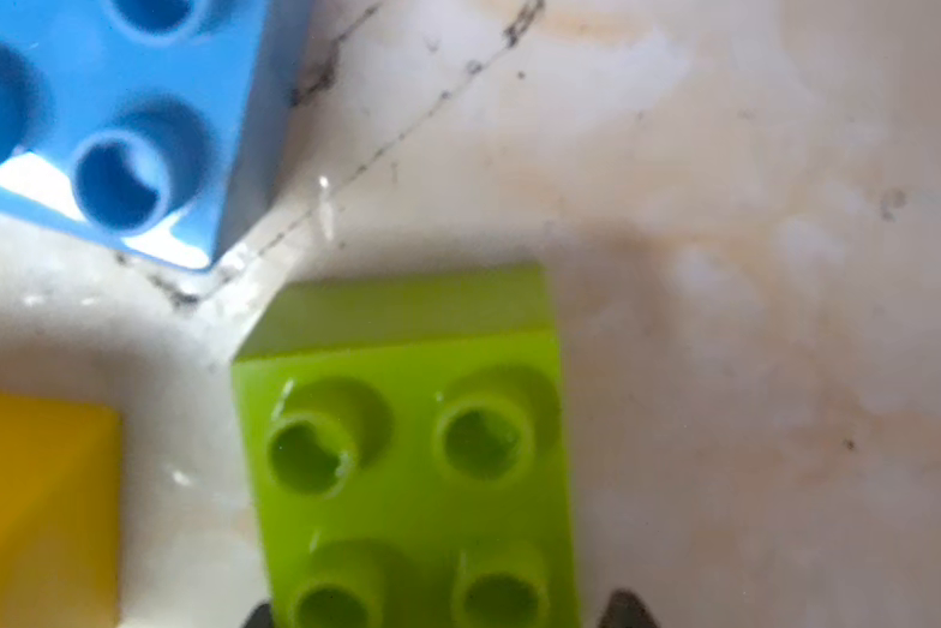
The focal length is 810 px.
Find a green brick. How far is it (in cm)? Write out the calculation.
Position in the image: (394, 381)
Edges: (274, 613), (575, 587)
Size in pixels = √((575 - 274)² + (613 - 587)²) = 302 px
Actual size ≈ 3.0 cm
Distance = focal length · actual size / size in pixels = 810 · 3.0 / 302 = 8.0 cm
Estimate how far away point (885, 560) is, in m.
0.10
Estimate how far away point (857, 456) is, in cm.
9.6
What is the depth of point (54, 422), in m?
0.10
